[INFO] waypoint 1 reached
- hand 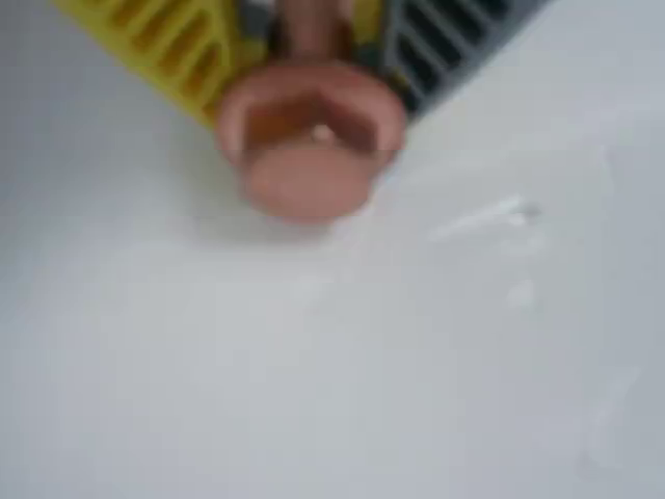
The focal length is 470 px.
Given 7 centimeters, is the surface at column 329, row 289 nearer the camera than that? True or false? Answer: false
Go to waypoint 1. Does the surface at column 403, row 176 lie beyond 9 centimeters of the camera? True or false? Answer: true
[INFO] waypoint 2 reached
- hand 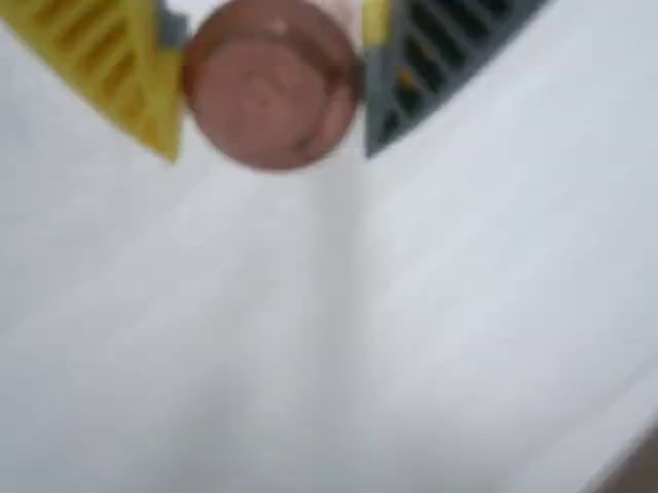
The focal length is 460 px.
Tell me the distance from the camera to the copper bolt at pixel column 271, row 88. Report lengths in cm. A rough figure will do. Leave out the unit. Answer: 8
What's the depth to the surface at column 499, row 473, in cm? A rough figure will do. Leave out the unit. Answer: 20
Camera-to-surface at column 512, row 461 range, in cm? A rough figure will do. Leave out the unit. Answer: 19
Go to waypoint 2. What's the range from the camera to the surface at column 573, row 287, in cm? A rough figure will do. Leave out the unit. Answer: 17
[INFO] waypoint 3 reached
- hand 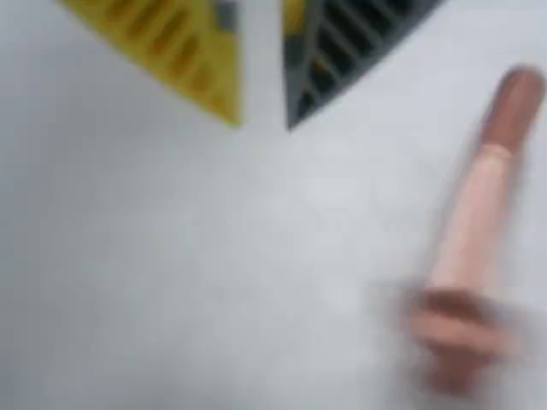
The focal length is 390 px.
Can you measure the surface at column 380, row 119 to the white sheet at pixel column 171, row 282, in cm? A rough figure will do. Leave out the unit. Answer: 13
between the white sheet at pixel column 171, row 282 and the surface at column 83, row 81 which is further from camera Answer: white sheet at pixel column 171, row 282
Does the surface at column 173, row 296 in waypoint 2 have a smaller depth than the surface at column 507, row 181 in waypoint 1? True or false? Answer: false
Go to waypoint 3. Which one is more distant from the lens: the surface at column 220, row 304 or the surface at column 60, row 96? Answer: surface at column 220, row 304
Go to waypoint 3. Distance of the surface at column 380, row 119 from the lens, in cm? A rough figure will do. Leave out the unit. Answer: 16
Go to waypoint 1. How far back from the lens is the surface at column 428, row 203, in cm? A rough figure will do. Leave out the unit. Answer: 14
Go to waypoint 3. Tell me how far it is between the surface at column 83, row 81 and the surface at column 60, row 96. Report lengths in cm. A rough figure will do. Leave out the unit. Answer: 1
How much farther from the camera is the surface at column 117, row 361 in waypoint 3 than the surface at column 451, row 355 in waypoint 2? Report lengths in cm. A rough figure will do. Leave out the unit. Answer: 5
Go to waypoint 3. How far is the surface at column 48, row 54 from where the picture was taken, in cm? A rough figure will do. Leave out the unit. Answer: 14
